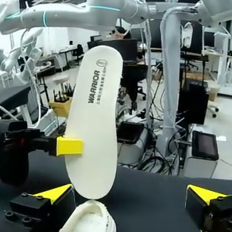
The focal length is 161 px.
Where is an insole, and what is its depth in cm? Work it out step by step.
Position in the image: (93, 131)
Edges: (67, 120), (115, 123)
Size in the image = √((115 - 67)² + (123 - 120)²) = 48 px
True size ≈ 7.3 cm
Depth = focal length · true size / size in the image = 161 · 7.3 / 48 = 24.5 cm
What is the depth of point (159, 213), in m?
0.271
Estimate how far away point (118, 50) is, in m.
1.381
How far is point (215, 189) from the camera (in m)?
0.303
